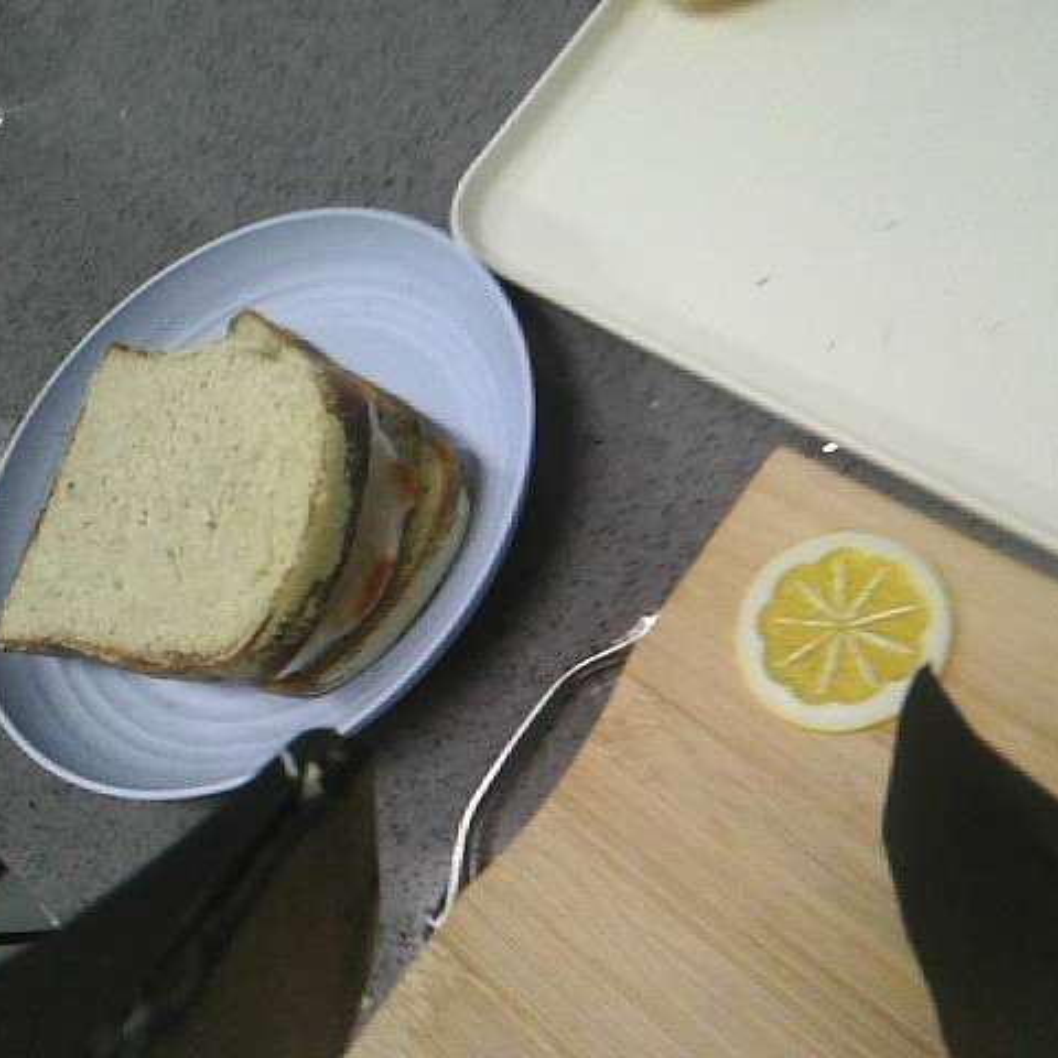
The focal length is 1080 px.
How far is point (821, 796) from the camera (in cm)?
28.7
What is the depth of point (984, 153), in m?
0.372
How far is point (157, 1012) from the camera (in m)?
0.068
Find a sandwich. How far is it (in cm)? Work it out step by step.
Position in the image: (252, 523)
Edges: (191, 676), (319, 350)
Apparent span = √((319 - 191)² + (676 - 350)²) = 350 px
Real span ≈ 10.5 cm
Depth = focal length · real span / apparent span = 1080 · 10.5 / 350 = 32.4 cm
